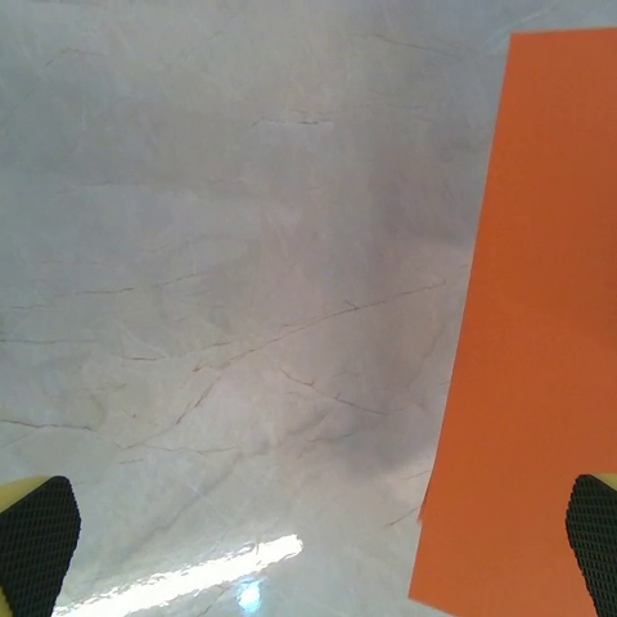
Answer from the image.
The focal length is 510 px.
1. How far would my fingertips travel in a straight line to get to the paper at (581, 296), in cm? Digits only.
12.3
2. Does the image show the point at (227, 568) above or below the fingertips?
below
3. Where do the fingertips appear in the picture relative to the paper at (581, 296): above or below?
below
